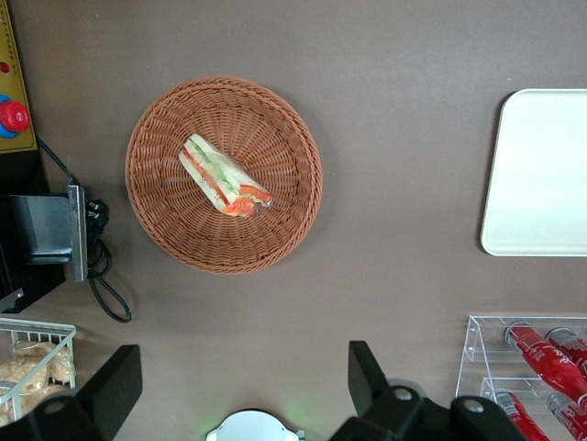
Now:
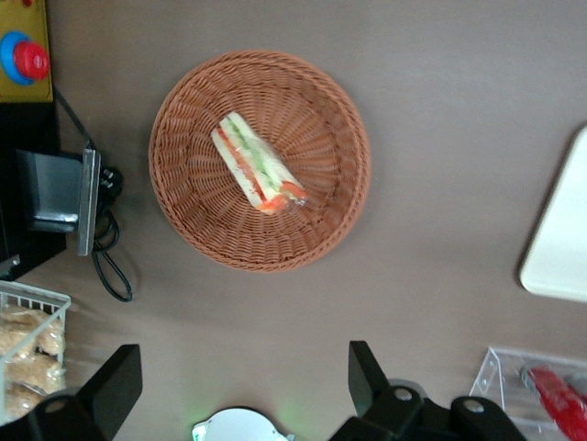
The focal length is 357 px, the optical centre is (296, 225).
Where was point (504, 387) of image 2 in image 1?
[492, 351]
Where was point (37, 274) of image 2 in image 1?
[42, 309]
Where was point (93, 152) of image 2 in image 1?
[76, 186]
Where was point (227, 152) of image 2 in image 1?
[193, 169]
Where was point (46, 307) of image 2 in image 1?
[54, 338]
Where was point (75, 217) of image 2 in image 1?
[69, 249]
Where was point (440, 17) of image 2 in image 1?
[360, 25]
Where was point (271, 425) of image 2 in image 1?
[280, 423]
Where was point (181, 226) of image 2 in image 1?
[164, 242]
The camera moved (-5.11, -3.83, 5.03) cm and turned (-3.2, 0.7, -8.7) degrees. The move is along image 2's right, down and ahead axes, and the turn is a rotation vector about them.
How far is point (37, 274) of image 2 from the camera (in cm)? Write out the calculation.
In image 1: (42, 309)
Lens distortion: small
With the camera's turn undone = (42, 309) rotated by (3.2, -0.7, 8.7) degrees = (29, 249)
Disparity in y = 249 − 274 = -25 px
Pixels from centre = 249 − 225 = 24 px
Depth = (focal length × move down − pixels from centre × move ahead) ÷ disparity = (357 × (-3.83) − 24 × 5.03) ÷ (-25) = (-1367.31 − 120.72) ÷ (-25) = -1488.03 ÷ (-25) = 59.5 cm
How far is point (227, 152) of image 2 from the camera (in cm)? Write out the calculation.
In image 1: (193, 169)
Lens distortion: small
With the camera's turn undone = (193, 169) rotated by (3.2, -0.7, 8.7) degrees = (198, 133)
Disparity in x = 198 − 227 = -29 px
Pixels from centre = 198 − 296 = -98 px
Depth = (focal length × move right − pixels from centre × move ahead) ÷ disparity = (357 × (-5.11) − (-98) × 5.03) ÷ (-29) = (-1824.27 − (-492.94)) ÷ (-29) = -1331.33 ÷ (-29) = 45.9 cm
